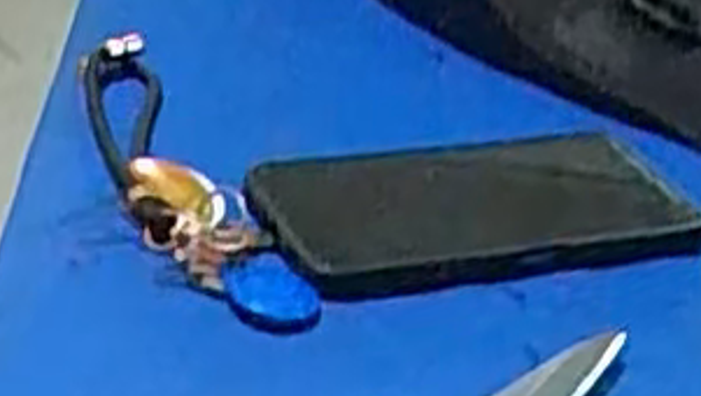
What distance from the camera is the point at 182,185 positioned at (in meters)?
0.574

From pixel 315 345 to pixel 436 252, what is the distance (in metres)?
0.083

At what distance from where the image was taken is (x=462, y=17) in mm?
751

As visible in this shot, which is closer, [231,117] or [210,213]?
[210,213]

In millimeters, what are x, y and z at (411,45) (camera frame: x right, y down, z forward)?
(29, -72, 749)

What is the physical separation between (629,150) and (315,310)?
0.180 m

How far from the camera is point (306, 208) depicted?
592mm

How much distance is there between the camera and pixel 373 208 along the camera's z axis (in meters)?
0.596

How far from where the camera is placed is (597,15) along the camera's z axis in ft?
2.421

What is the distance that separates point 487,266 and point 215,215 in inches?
3.95

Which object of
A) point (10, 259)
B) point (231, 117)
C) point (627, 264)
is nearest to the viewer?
point (10, 259)

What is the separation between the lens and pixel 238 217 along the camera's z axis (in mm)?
562

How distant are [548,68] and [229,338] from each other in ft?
0.894

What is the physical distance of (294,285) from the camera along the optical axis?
54.1 cm

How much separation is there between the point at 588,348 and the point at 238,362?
0.376 ft

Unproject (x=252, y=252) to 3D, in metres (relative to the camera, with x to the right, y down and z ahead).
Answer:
(-0.035, 0.019, 0.554)

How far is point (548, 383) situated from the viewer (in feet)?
1.629

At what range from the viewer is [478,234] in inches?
22.93

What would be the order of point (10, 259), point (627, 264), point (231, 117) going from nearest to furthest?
point (10, 259)
point (627, 264)
point (231, 117)

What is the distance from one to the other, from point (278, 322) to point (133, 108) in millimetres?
167

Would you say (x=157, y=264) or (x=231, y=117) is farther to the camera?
(x=231, y=117)

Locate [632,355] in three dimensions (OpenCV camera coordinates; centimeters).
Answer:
(9.4, 5.3, 53.0)

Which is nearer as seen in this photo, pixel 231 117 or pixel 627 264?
pixel 627 264
